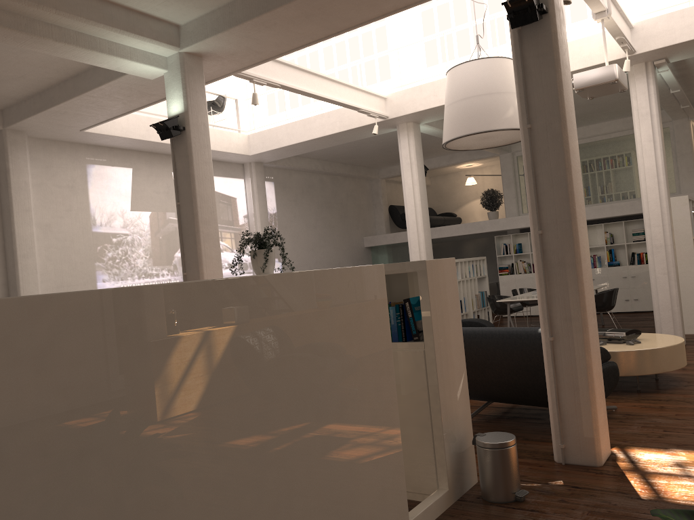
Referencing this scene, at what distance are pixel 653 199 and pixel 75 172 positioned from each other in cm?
1094

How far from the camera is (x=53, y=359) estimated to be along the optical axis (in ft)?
7.24

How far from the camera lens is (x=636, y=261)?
53.0 feet

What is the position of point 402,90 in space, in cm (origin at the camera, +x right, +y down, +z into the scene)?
(114, -351, 1242)

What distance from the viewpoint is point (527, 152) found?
17.7 ft

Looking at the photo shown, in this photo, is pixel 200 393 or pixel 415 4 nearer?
pixel 200 393

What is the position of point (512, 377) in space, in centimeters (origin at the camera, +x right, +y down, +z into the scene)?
(173, 123, 631)

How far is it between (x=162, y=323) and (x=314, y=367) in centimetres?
109

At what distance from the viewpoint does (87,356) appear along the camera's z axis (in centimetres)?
232

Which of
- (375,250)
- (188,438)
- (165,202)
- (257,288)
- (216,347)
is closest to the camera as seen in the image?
(188,438)

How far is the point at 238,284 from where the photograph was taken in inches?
118

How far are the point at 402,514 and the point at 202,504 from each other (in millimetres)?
1824

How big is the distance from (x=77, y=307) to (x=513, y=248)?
1686 centimetres

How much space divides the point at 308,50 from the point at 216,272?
29.6 feet

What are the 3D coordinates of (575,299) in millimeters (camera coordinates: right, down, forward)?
(1975, 343, 5205)

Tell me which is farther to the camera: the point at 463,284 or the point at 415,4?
the point at 463,284

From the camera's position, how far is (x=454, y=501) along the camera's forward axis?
15.4 ft

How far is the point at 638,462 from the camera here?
5185mm

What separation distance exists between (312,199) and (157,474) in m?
16.1

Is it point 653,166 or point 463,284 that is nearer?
point 653,166

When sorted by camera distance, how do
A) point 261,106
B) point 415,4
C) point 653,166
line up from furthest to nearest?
point 261,106 → point 653,166 → point 415,4

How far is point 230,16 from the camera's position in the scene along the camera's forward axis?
7.40 m

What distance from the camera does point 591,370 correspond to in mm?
5179
